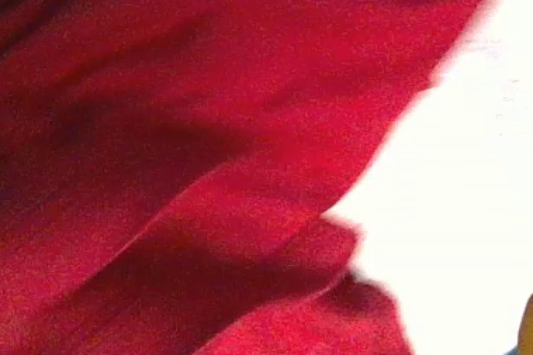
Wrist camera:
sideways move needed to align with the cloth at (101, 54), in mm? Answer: left by 49 mm
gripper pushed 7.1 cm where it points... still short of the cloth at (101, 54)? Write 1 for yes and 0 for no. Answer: 1
